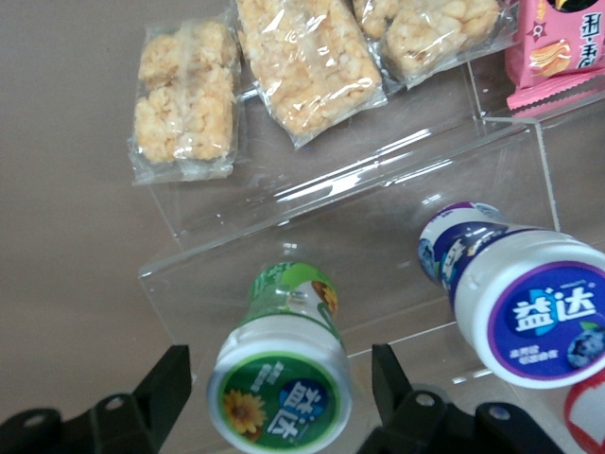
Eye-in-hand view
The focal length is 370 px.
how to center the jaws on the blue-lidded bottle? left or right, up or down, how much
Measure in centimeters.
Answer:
right by 8 cm, up by 4 cm
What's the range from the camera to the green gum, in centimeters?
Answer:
roughly 13 cm
